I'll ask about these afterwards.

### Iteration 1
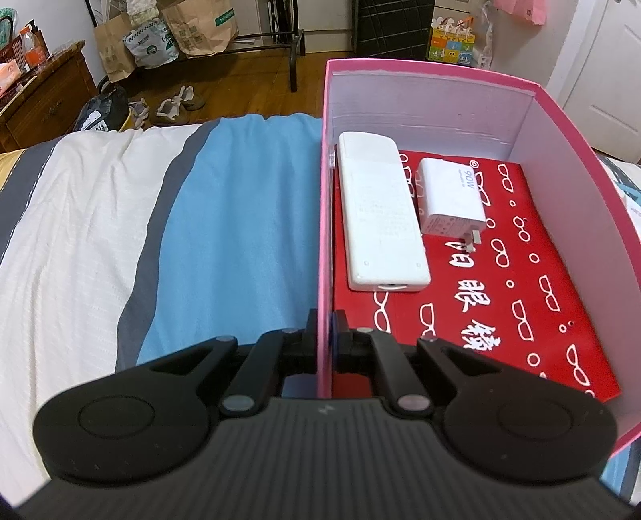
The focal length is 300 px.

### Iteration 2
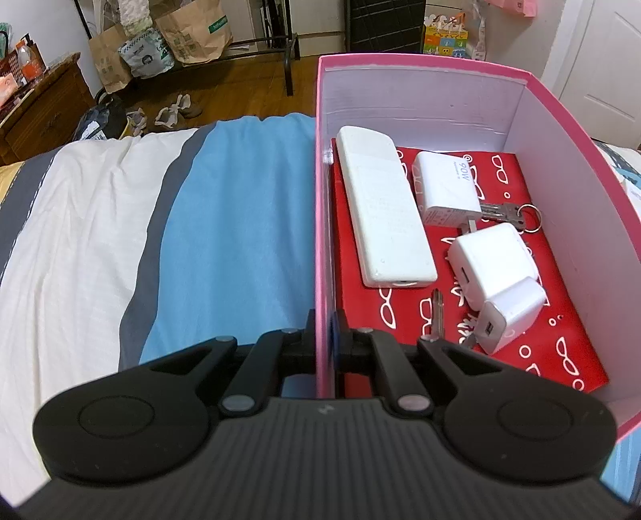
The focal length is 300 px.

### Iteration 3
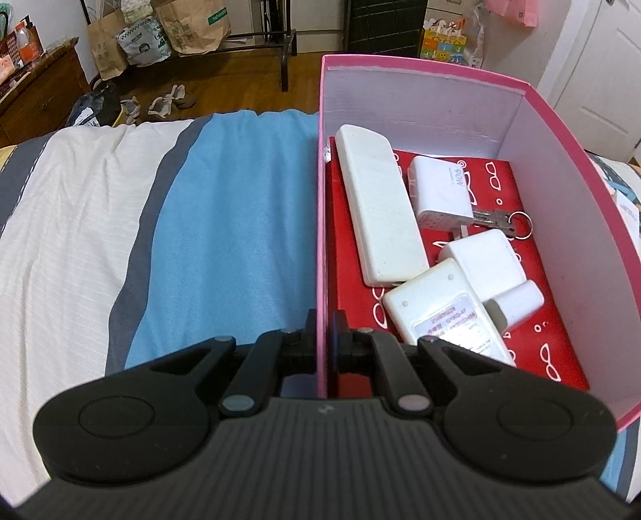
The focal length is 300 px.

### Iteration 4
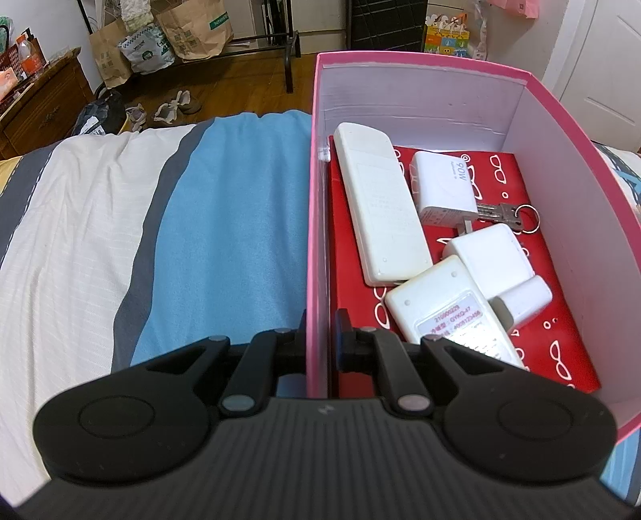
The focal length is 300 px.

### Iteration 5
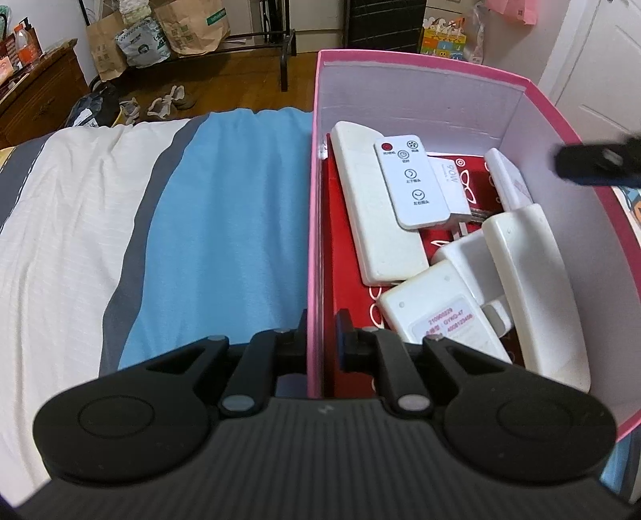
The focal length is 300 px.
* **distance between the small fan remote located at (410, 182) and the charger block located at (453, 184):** 0.044 meters
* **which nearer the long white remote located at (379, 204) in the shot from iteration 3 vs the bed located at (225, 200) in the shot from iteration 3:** the long white remote
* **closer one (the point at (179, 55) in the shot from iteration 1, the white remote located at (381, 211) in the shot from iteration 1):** the white remote located at (381, 211) in the shot from iteration 1
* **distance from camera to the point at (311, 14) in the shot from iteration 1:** 1.133 meters
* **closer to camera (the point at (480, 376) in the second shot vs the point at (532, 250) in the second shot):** the point at (480, 376) in the second shot
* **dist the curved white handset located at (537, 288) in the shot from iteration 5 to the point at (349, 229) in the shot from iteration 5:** 0.134 meters
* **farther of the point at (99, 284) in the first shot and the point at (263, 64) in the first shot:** the point at (263, 64) in the first shot
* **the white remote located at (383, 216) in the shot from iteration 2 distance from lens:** 0.205 meters
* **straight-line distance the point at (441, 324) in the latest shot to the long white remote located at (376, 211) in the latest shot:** 0.087 meters
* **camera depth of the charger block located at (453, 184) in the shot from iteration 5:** 0.229 meters
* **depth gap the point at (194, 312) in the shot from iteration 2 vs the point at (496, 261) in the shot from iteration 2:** 0.034 meters
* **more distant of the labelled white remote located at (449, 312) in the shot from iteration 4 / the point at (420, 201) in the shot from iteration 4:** the point at (420, 201) in the shot from iteration 4
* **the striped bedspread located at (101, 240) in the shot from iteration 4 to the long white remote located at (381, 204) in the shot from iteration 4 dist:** 0.282 meters
